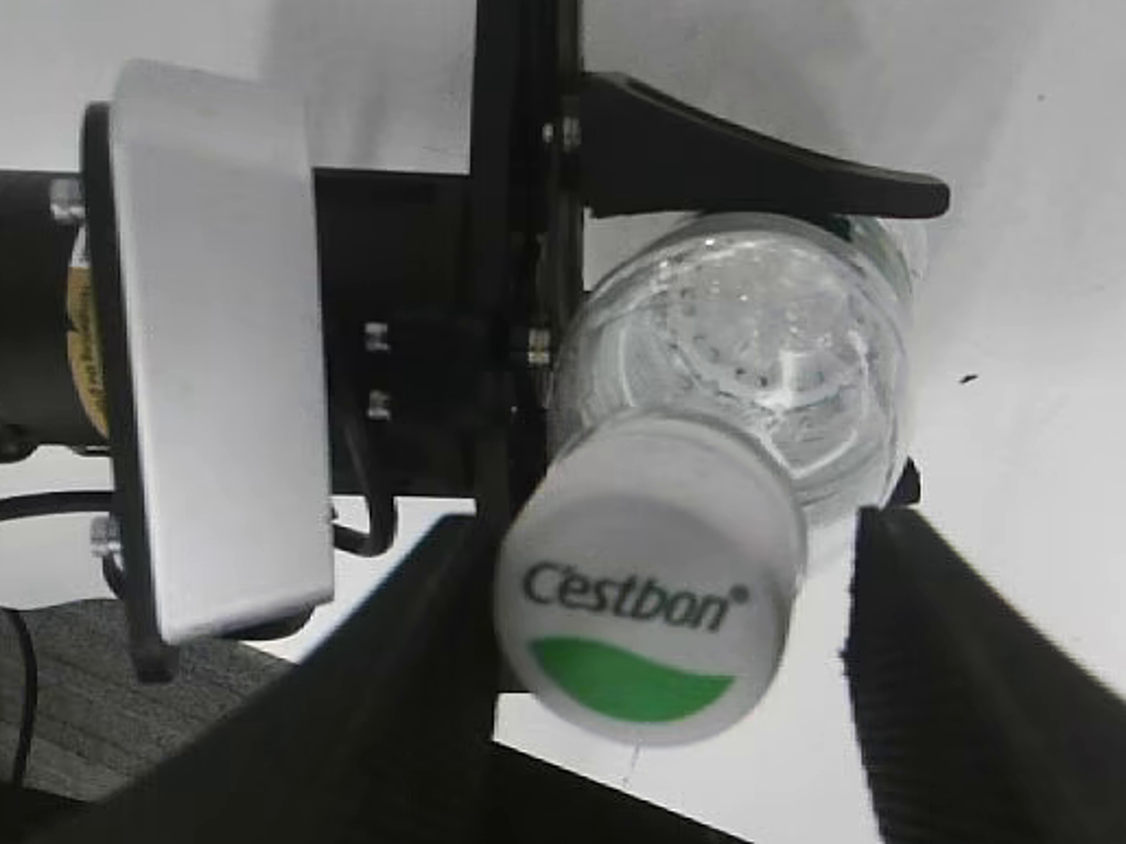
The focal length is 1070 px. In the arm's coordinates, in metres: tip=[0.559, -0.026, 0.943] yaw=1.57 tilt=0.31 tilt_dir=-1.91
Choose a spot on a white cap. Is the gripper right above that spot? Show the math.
White cap: at (652, 558)
Going straight down, the gripper lands at: (679, 591)
Offset right in the picture ≈ 0.001 m
Offset up in the picture ≈ 0.010 m
Picture right, in the arm's axes = (cos(yaw), sin(yaw)) = (cos(1.57), sin(1.57)) = (0.001, 1.000)
Picture up, in the arm's axes = (-sin(yaw), cos(yaw)) = (-1.000, 0.001)
Move = offset right × picture right + offset up × picture up = 0.001 × (0.001, 1.000) + 0.010 × (-1.000, 0.001) = (-0.010, 0.001) m
Target = tip + move = (0.559, -0.026) + (-0.010, 0.001) = (0.549, -0.025) m
Distance to move = √((-0.010)² + 0.001²) = 0.010 m
Lined up (within 0.02 m)? 0.010 < 0.02, so yes
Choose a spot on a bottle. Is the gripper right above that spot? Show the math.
Bottle: at (681, 521)
Going straight down, the gripper lands at: (679, 591)
Offset right in the picture ≈ 0.003 m
Offset up in the picture ≈ 0.014 m
Picture right, in the arm's axes = (cos(yaw), sin(yaw)) = (cos(1.57), sin(1.57)) = (0.001, 1.000)
Picture up, in the arm's axes = (-sin(yaw), cos(yaw)) = (-1.000, 0.001)
Move = offset right × picture right + offset up × picture up = 0.003 × (0.001, 1.000) + 0.014 × (-1.000, 0.001) = (-0.014, 0.003) m
Target = tip + move = (0.559, -0.026) + (-0.014, 0.003) = (0.545, -0.023) m
Distance to move = √((-0.014)² + 0.003²) = 0.014 m
Lined up (within 0.02 m)? 0.014 < 0.02, so yes
